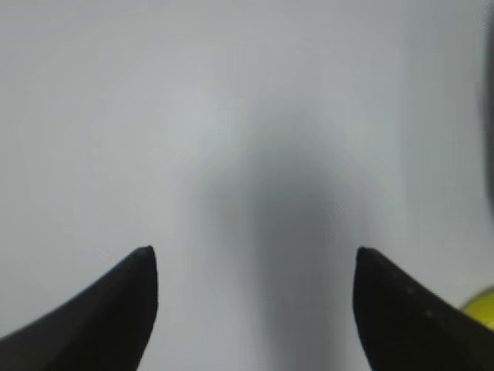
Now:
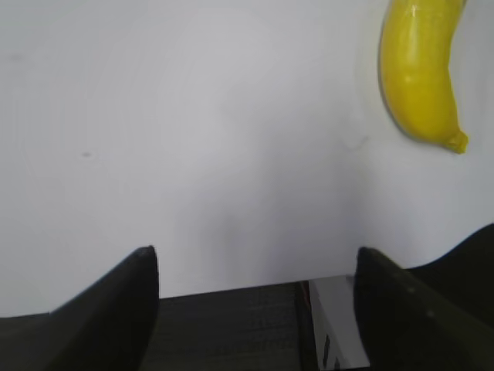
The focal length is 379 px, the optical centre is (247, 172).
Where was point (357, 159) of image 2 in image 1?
out of view
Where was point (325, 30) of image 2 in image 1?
out of view
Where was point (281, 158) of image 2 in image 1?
out of view
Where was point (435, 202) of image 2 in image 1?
out of view
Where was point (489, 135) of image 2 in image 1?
out of view
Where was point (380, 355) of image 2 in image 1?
on the gripper
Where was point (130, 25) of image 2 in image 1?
out of view
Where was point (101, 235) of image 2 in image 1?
out of view
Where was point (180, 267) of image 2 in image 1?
out of view
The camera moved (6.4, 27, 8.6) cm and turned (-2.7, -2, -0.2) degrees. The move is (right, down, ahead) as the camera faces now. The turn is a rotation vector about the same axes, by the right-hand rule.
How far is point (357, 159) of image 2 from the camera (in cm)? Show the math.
Same point in image 1: out of view, so can't triangulate
Depth by eye ≈ 23.0 cm
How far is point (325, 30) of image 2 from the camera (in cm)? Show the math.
Same point in image 1: out of view, so can't triangulate
Depth by eye ≈ 22.2 cm
